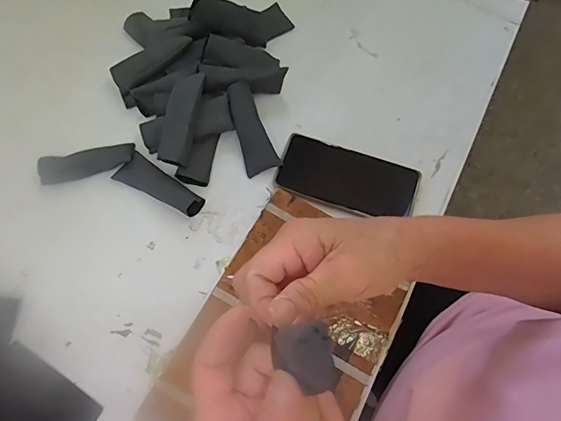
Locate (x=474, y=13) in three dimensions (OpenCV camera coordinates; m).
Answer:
(0.281, -0.285, 0.625)

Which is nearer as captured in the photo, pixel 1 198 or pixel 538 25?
pixel 1 198

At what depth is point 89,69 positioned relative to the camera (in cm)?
57.2

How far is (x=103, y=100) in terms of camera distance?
0.553 metres

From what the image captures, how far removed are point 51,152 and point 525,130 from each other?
55.87 inches

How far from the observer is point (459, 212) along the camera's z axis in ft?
4.408

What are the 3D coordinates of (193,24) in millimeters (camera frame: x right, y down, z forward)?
(-104, -221, 515)

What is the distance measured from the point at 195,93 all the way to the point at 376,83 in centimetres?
24.1

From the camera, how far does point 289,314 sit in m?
0.234

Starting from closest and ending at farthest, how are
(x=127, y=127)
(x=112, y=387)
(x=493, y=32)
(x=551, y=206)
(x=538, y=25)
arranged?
1. (x=112, y=387)
2. (x=127, y=127)
3. (x=493, y=32)
4. (x=551, y=206)
5. (x=538, y=25)

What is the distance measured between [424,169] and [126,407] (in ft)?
1.375

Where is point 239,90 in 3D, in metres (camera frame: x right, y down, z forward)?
(-0.048, -0.139, 0.501)

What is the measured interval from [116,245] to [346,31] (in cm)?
41.7

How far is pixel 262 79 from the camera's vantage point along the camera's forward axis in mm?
526

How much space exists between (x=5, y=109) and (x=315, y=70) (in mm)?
405

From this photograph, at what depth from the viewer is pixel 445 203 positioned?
1.628ft

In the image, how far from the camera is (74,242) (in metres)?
0.475

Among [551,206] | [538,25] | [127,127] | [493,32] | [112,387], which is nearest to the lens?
[112,387]

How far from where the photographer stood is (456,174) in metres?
0.519

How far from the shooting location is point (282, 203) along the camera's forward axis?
0.490 m

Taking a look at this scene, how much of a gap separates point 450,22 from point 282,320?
21.82 inches

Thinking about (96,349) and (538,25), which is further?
(538,25)

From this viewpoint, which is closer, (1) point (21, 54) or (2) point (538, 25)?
(1) point (21, 54)
